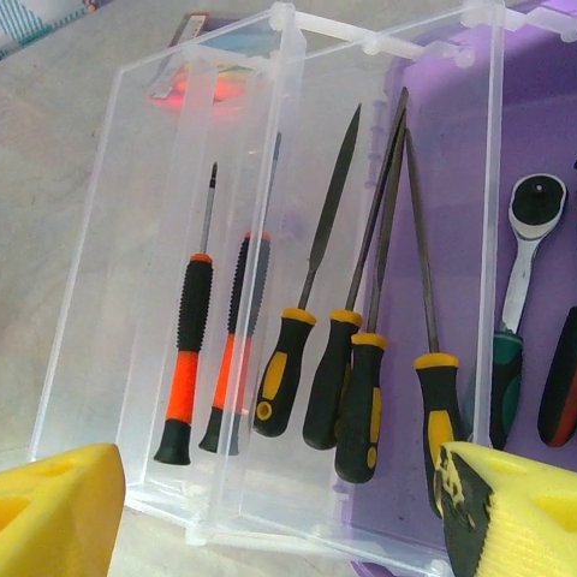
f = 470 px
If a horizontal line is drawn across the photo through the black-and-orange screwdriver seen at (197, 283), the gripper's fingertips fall below it.
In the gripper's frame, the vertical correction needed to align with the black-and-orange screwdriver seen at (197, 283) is 0.023 m down.
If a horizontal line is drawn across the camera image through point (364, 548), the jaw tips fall above it.
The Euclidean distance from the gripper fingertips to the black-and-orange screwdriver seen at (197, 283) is 0.141 m.
